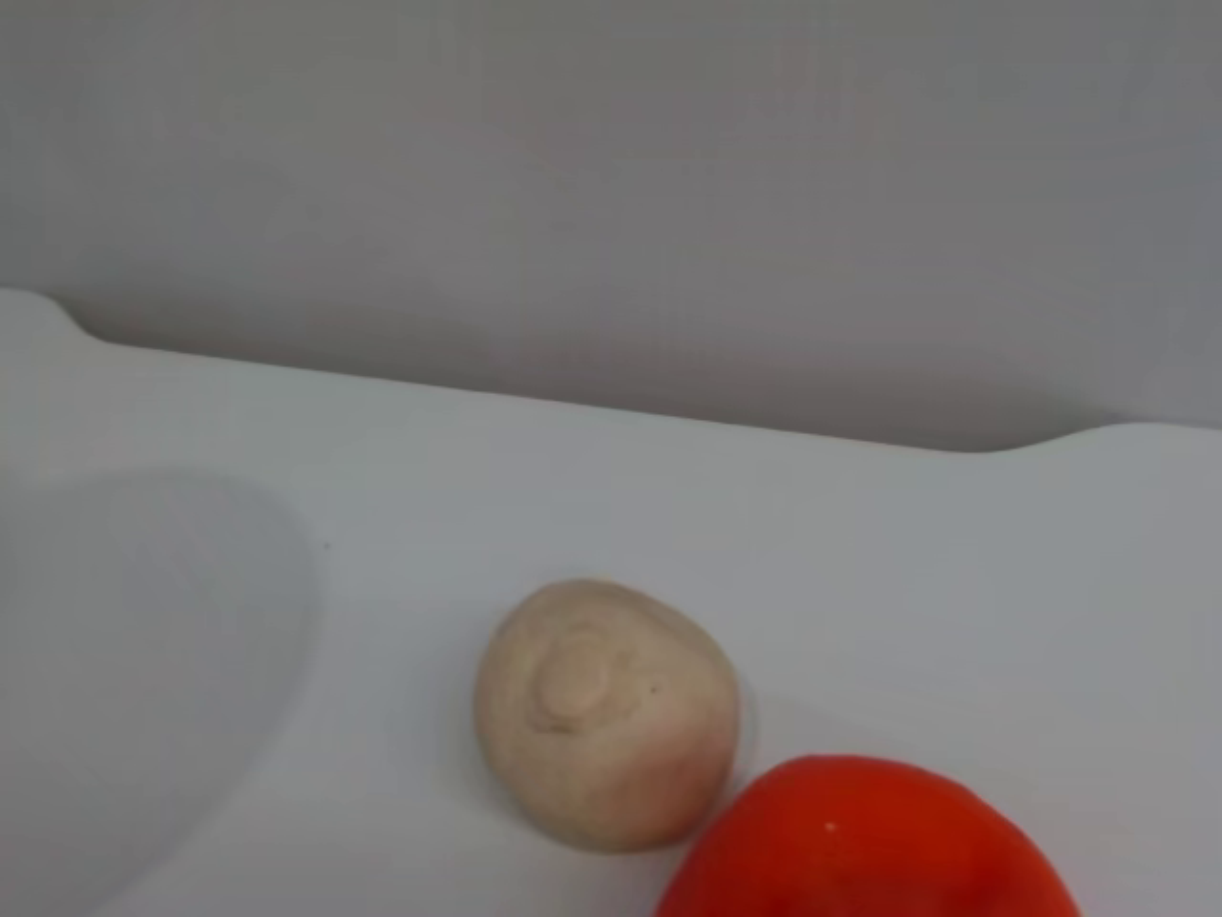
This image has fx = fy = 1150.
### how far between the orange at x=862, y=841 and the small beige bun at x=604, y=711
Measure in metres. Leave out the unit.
0.059

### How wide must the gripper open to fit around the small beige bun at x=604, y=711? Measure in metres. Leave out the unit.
0.062

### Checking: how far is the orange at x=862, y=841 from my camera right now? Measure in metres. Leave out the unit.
0.221

